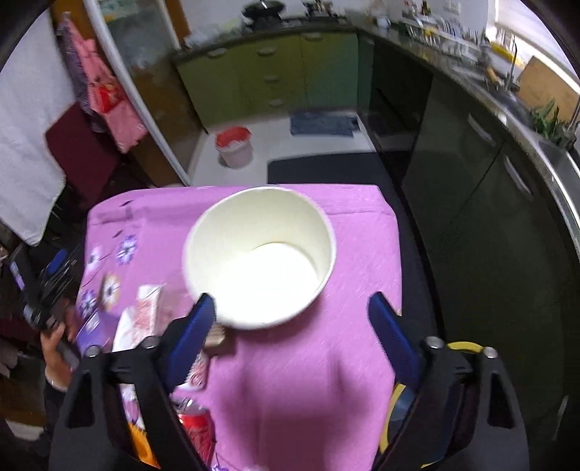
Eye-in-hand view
How far is the pink flowered tablecloth near column 308, row 391 from the spot at pixel column 116, row 260?

About 0.364 m.

